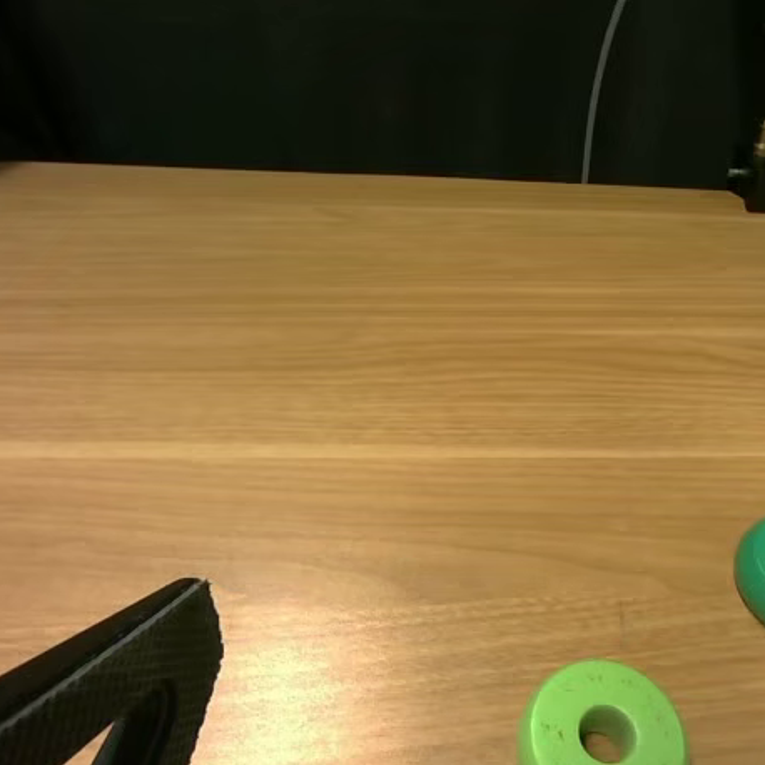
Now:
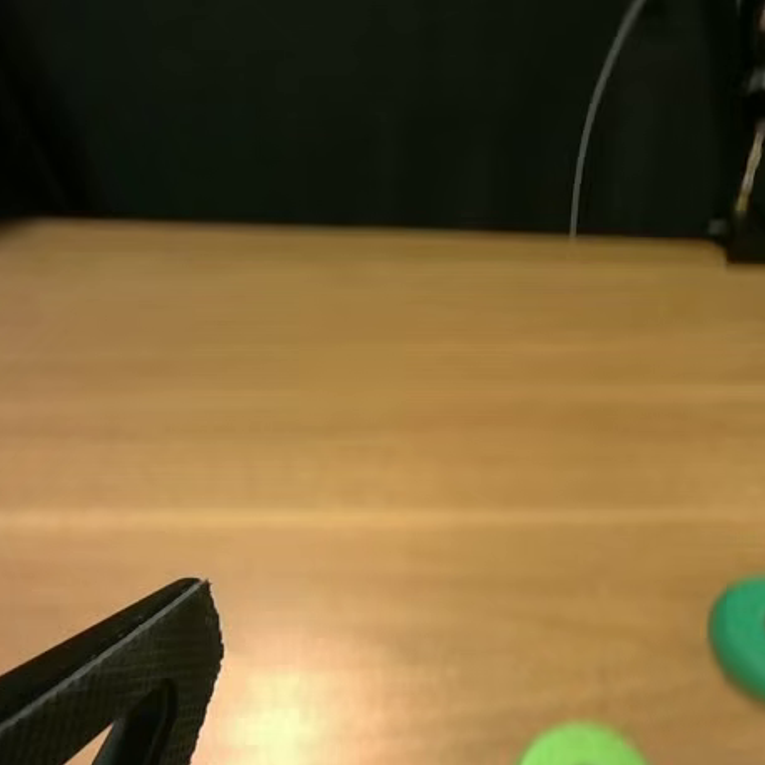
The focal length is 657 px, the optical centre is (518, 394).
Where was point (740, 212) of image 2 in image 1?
[762, 155]
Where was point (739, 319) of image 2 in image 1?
[760, 262]
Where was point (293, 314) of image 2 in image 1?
[292, 254]
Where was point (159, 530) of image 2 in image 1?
[148, 464]
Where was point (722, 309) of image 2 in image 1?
[743, 252]
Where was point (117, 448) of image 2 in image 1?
[106, 383]
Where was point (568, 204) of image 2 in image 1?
[580, 147]
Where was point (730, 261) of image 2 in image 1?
[749, 211]
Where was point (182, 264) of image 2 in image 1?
[177, 205]
